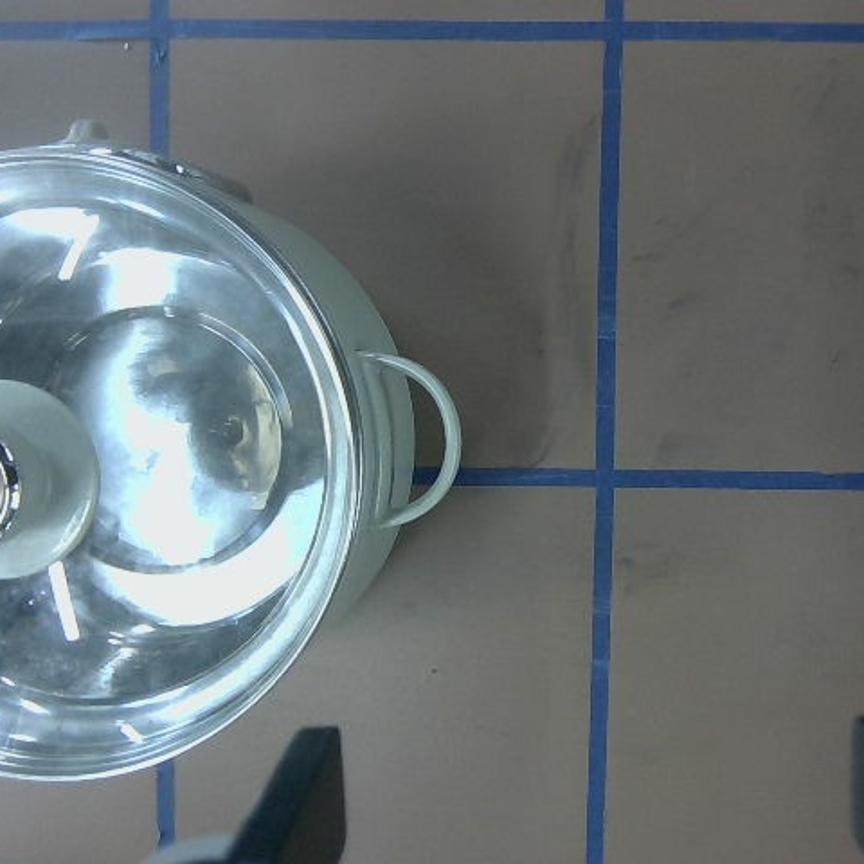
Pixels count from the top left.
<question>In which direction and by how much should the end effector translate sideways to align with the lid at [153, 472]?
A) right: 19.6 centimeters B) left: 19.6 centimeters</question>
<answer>B</answer>
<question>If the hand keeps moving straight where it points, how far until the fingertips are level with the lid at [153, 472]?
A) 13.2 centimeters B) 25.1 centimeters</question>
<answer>B</answer>
